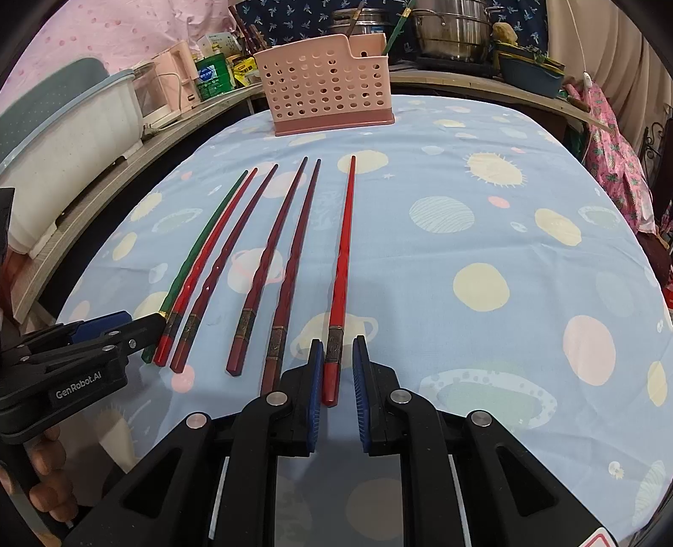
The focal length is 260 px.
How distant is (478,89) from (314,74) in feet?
1.577

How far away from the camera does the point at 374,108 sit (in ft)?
1.042

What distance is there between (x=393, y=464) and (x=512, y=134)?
41.2 centimetres

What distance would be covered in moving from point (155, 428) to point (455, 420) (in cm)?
15.7

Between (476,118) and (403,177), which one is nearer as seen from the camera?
(403,177)

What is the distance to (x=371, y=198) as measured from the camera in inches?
8.14

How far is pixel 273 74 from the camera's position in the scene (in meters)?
0.288

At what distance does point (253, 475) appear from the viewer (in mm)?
41

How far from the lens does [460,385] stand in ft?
0.342

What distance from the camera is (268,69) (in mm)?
284

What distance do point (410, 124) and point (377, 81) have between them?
0.078m

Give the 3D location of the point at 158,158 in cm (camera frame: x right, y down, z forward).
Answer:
(-32.8, -21.6, 37.0)

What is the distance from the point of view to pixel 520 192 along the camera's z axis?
18.7 centimetres

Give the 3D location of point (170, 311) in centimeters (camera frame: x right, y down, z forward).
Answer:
(-12.1, 2.6, 16.3)

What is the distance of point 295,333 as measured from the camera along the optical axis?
13.8 centimetres

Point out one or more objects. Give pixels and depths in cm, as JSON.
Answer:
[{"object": "green chopstick", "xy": [197, 248], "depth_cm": 20.6}, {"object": "tablecloth", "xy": [507, 235], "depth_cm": 15.8}, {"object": "pink perforated holder", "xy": [326, 89], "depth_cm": 30.0}]

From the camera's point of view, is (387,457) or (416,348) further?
(416,348)

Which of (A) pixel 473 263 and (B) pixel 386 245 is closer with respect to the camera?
(A) pixel 473 263
